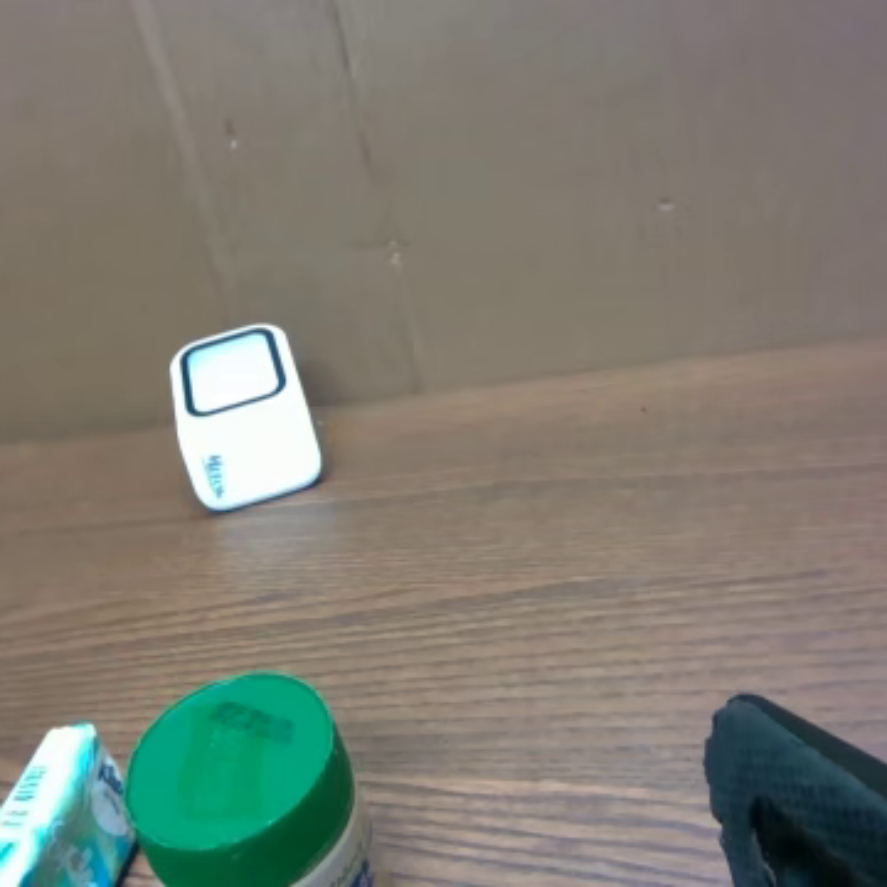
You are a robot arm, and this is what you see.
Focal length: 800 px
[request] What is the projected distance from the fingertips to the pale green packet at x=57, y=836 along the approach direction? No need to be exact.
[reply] That'd be 5 inches.
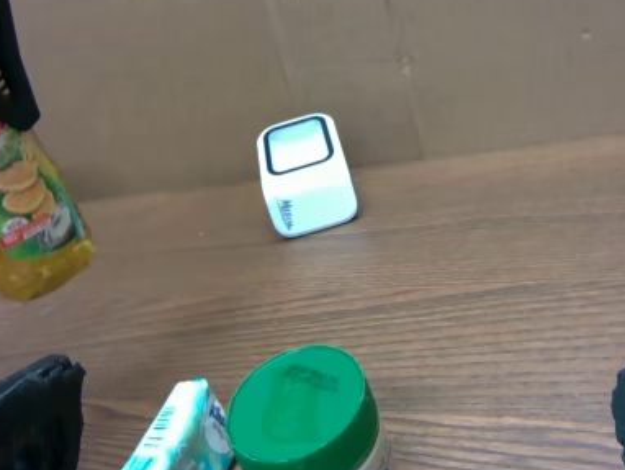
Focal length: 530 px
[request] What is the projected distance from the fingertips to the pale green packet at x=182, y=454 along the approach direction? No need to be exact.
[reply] That'd be 5 inches.
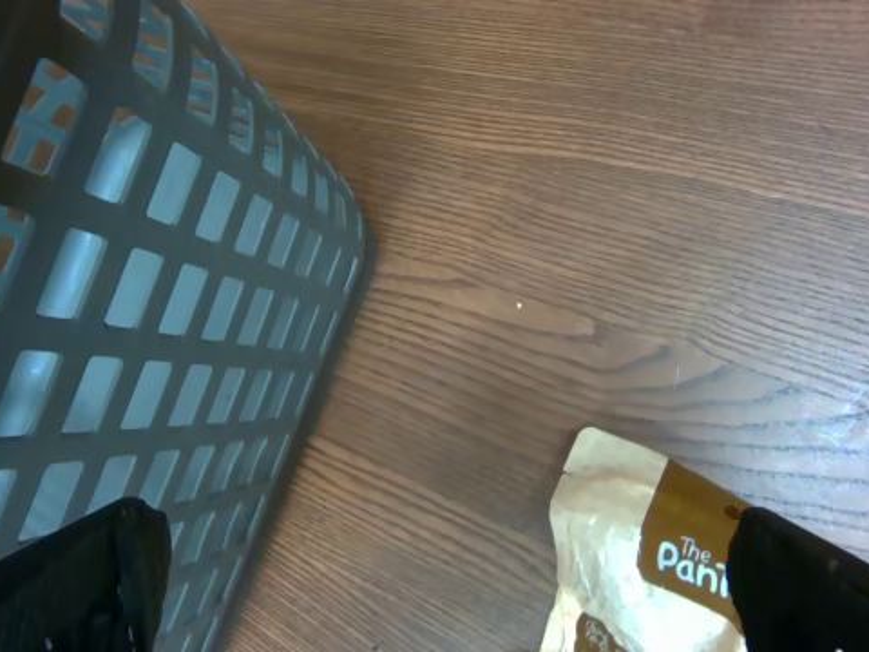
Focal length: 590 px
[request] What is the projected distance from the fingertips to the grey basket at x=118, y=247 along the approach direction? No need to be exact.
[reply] That'd be 4 inches.
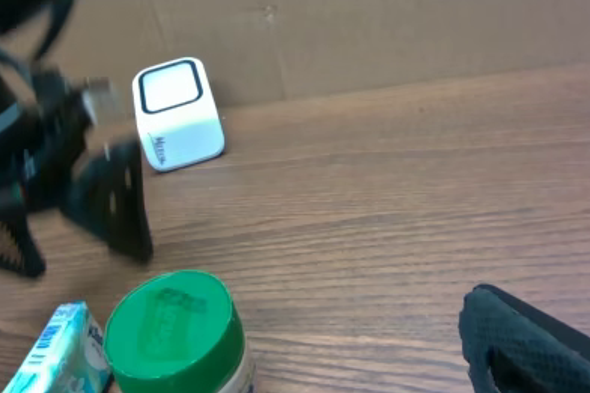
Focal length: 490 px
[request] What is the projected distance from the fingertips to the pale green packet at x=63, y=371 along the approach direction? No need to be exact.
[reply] That'd be 5 inches.
